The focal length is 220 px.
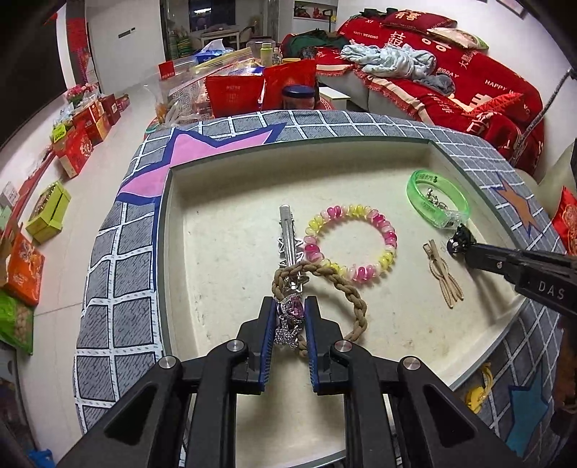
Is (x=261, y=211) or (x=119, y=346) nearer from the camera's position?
(x=119, y=346)

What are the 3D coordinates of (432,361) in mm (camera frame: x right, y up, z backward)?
(95, -77, -112)

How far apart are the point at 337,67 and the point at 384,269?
1865mm

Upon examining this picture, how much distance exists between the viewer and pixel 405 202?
0.624 ft

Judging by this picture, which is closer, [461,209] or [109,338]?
[109,338]

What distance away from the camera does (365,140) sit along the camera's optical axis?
19.5 cm

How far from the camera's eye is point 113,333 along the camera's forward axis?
11.2cm

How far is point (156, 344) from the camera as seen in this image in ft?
0.375

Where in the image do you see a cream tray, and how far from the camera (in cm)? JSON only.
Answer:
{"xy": [224, 201], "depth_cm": 18.0}

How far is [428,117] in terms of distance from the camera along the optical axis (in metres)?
0.827

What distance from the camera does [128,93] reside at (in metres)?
2.404

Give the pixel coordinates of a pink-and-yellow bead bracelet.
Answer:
(388,230)

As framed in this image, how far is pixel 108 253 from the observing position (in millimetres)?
147

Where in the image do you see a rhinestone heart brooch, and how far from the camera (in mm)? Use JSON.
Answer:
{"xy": [288, 317], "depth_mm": 121}

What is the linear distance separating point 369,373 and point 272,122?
11.78 inches

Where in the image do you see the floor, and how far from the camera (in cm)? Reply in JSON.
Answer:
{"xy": [111, 174], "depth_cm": 109.7}

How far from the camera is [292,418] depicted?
0.096 m

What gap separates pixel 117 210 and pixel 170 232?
0.106 m

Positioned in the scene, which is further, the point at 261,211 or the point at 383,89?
the point at 383,89

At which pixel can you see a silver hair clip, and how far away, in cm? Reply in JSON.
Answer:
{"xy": [288, 234], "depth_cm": 15.6}

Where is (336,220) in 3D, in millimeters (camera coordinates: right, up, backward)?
(35, 20, -170)

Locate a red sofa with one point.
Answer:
(468,82)

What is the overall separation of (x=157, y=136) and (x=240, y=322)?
29.2cm
